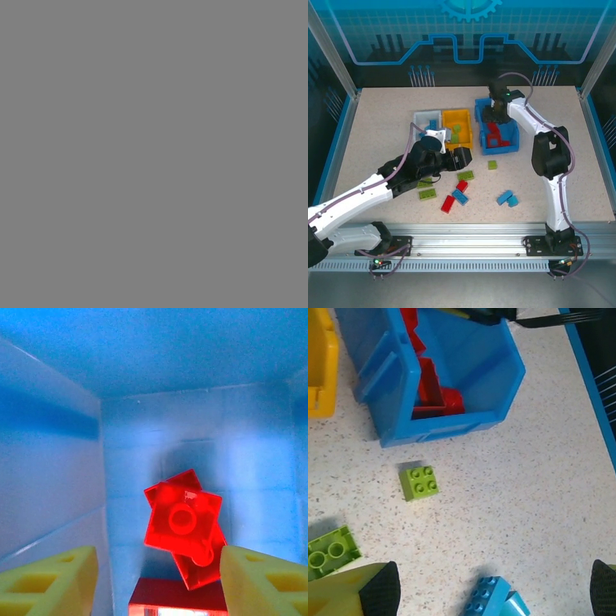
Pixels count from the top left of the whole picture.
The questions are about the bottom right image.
### is the small green brick at column 419, row 482 closer than 14 centimeters to the camera
Yes or no?
No

### Camera distance of the blue brick at column 485, row 609? No need to be exact.
32 centimeters

### what depth is the point at column 566, row 373 at
No need to be exact.
64 centimeters

